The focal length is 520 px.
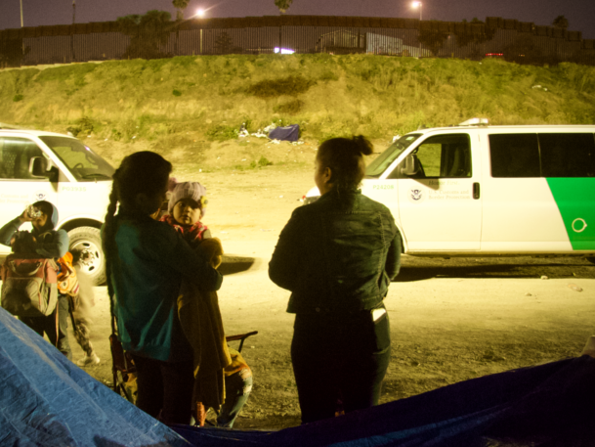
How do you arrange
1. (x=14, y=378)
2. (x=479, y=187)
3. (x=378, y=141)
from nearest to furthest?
(x=14, y=378) → (x=479, y=187) → (x=378, y=141)

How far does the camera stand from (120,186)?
2318 millimetres

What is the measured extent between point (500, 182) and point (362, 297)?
602 centimetres

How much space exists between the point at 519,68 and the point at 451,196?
112ft

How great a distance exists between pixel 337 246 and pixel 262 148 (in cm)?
2340

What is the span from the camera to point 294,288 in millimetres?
2270

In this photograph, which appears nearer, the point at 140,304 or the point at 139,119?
the point at 140,304

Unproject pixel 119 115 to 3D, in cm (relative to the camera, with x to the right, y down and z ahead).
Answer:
(-1116, -674, 3225)

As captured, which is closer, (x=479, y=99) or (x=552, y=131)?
(x=552, y=131)

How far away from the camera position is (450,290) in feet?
23.9

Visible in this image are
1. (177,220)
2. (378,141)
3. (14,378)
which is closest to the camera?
(14,378)

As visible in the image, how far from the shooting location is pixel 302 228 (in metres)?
2.22

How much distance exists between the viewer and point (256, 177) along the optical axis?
1977 cm

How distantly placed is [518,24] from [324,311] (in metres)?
33.6

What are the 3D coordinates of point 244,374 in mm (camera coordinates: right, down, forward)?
(-290, 824, 2830)

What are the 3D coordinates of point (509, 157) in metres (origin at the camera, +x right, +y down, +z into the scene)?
(3.07, -0.95, 7.72)

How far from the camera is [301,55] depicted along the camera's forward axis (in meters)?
36.9

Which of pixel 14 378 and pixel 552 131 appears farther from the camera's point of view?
pixel 552 131

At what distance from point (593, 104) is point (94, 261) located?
35.2 meters

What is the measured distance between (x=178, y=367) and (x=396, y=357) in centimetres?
284

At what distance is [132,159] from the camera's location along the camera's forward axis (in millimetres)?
2315

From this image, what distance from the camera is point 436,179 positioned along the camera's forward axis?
753 centimetres

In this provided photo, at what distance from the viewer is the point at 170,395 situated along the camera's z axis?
2.35 m
